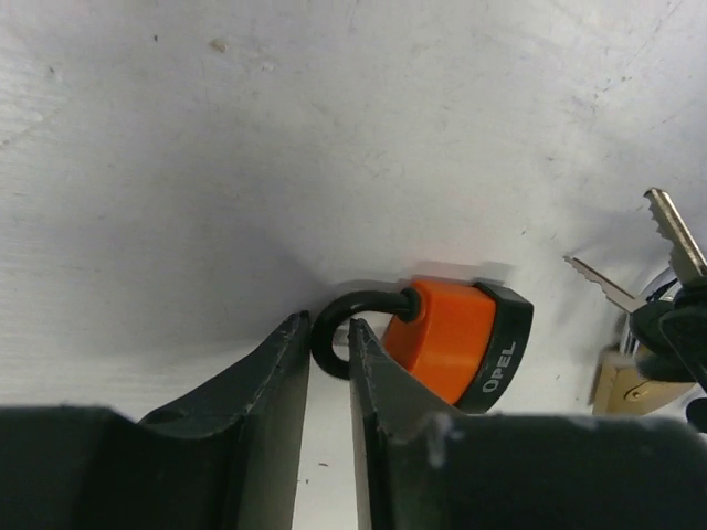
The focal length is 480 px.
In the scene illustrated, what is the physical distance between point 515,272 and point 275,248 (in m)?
0.09

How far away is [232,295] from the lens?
0.14 m

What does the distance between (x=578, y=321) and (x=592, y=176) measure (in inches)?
2.95

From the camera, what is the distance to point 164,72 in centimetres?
9.8

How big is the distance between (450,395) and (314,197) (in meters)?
0.08

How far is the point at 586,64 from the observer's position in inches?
5.30

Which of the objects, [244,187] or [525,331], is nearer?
[244,187]

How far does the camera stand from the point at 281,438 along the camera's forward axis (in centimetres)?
10.7

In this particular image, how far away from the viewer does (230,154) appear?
0.11 meters

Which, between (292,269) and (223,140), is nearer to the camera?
(223,140)

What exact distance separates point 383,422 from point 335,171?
0.07 metres

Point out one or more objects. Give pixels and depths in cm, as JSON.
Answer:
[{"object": "orange padlock", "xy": [452, 338], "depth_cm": 15.0}, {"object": "table", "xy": [154, 134], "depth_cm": 10.4}]

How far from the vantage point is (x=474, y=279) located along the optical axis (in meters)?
0.17

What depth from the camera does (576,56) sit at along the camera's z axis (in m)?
0.13

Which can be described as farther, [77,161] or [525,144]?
[525,144]

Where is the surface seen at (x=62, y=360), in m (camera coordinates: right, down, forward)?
(-0.079, 0.026, 0.127)

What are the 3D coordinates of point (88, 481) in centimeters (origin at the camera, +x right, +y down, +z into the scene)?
(-2.0, 1.6, 3.5)

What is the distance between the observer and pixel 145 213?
0.11 m
